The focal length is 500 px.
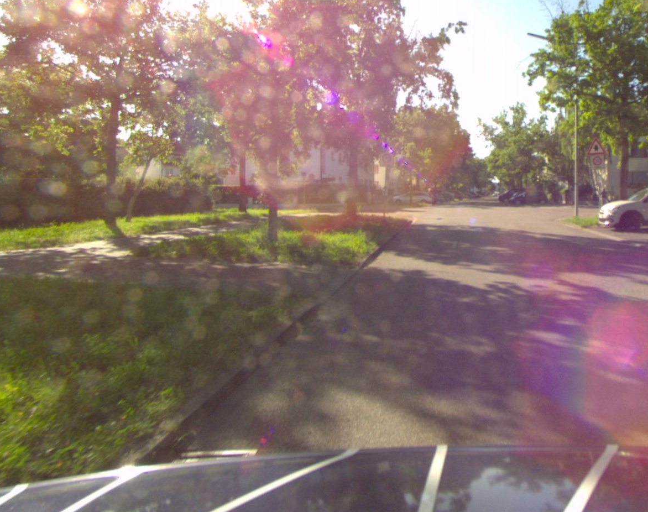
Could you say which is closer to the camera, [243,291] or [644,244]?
[243,291]

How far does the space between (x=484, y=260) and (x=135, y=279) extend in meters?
6.95

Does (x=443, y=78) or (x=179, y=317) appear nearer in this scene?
(x=179, y=317)

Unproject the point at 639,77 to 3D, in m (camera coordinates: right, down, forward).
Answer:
(11.90, -6.69, 16.31)

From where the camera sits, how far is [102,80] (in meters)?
19.6

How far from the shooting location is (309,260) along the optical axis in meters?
11.4

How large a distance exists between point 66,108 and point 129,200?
47.4ft

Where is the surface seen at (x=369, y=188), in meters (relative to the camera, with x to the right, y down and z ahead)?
(5.84, -7.98, 59.94)

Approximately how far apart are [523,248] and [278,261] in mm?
6471

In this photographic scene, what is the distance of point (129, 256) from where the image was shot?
42.5 feet

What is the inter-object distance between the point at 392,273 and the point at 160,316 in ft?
15.6

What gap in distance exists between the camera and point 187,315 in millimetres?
6994

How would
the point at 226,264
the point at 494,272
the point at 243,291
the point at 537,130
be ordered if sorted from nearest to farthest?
the point at 243,291
the point at 494,272
the point at 226,264
the point at 537,130

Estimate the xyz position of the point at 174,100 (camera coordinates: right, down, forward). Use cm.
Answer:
(-451, -497, 1706)

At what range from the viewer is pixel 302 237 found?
15.7 meters

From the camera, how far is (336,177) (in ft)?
187

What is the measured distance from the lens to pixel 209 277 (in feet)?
33.1

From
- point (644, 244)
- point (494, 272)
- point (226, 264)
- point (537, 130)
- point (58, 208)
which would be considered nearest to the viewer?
point (494, 272)

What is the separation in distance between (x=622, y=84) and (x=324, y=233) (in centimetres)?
1261

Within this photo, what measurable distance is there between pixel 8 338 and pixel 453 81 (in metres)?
19.0

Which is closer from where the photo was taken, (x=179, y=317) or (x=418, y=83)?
(x=179, y=317)

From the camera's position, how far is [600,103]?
64.4ft

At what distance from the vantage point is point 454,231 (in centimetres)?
1903
